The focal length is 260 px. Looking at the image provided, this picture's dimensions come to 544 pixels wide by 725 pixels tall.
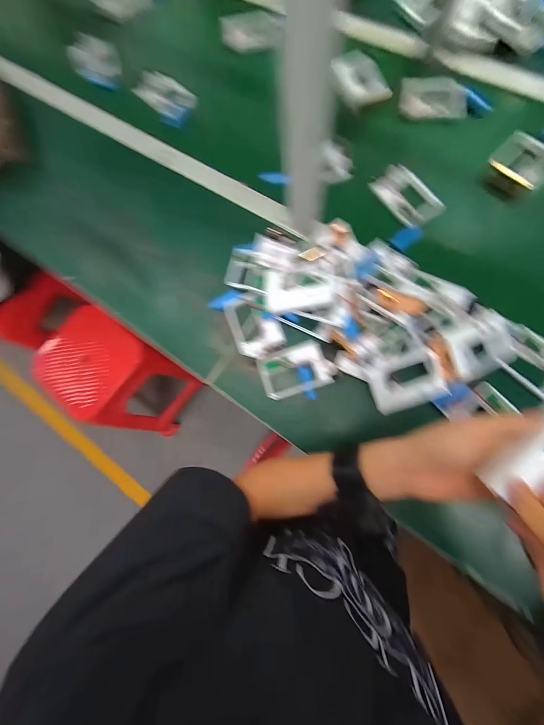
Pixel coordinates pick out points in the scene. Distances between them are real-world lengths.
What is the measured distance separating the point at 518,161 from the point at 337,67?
0.366 meters

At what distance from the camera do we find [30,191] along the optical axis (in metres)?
0.546

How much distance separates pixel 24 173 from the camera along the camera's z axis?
20.99 inches

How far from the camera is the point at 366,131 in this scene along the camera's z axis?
1.679 feet

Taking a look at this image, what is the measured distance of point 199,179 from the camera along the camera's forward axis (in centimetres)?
53.1

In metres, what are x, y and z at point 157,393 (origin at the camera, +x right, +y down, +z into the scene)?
(-0.536, 0.143, 1.211)

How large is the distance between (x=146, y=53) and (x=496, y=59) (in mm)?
800

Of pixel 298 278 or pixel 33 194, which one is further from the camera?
pixel 33 194

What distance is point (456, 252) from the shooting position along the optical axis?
0.519 m

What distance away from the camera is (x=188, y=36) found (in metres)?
0.657

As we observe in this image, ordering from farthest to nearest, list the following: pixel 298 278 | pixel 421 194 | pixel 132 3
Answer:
pixel 132 3
pixel 421 194
pixel 298 278

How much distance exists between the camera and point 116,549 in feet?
0.662

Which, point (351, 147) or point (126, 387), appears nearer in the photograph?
point (351, 147)

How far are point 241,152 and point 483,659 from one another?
1.429 m

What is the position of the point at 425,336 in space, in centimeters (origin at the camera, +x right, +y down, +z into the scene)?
(22.0, -3.7, 37.0)

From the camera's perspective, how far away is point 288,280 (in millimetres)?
393

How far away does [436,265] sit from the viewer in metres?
0.546

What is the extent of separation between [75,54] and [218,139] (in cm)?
35.5

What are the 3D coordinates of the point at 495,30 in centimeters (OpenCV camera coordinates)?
(40.5, -60.4, 46.9)

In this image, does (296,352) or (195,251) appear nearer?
(296,352)

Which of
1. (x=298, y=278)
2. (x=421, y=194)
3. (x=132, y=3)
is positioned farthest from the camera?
(x=132, y=3)

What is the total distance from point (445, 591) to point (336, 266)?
2.660 ft

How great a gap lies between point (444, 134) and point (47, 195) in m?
0.793
